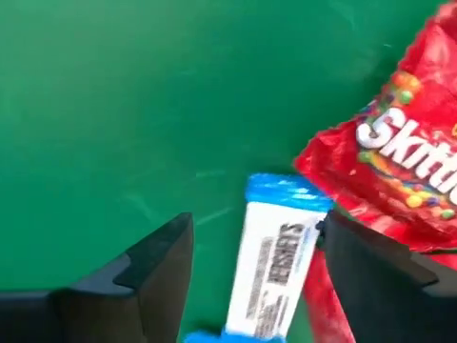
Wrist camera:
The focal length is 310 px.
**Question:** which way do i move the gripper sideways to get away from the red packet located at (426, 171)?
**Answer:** left

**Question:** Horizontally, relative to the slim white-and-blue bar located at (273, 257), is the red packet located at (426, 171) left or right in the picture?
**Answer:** right

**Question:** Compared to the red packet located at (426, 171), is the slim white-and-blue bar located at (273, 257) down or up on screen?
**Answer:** down

